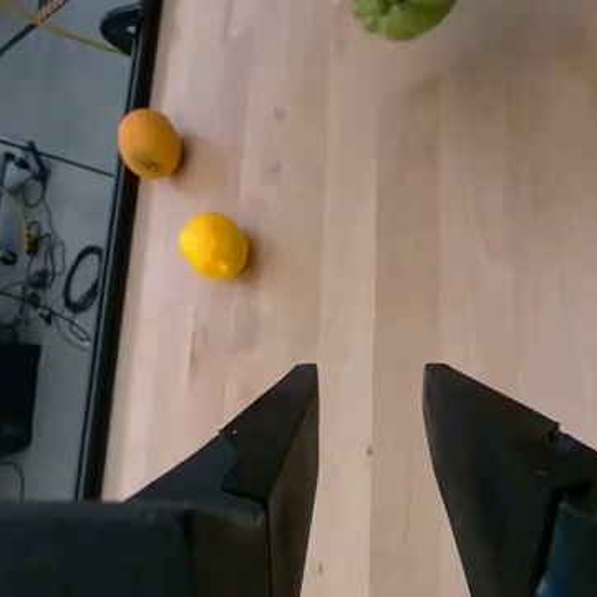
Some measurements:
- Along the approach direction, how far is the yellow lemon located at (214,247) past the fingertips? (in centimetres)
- Roughly 31.2 cm.
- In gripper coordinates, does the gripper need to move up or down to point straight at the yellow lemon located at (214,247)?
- Go down.
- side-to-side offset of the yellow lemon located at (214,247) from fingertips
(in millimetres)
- I'd say 94 mm to the left.
